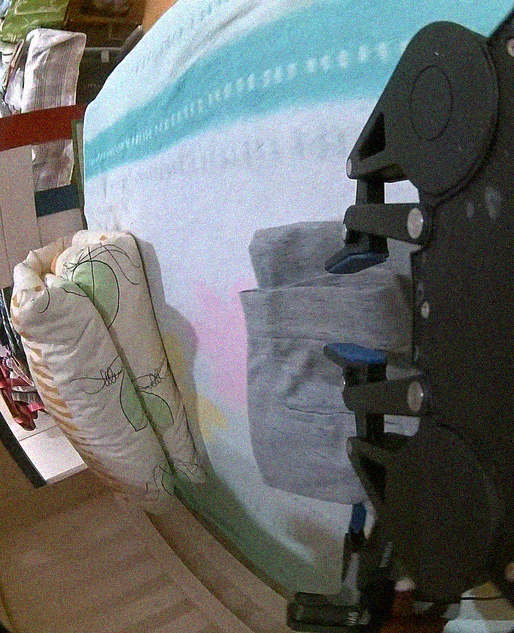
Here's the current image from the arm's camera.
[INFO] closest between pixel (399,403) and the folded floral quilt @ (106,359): pixel (399,403)
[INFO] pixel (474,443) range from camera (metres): 0.04
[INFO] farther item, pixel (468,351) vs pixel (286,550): pixel (286,550)
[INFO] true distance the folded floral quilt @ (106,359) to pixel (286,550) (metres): 0.60
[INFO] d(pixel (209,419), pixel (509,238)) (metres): 0.59
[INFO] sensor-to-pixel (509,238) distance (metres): 0.03
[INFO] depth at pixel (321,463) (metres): 0.26
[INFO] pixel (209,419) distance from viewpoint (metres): 0.55
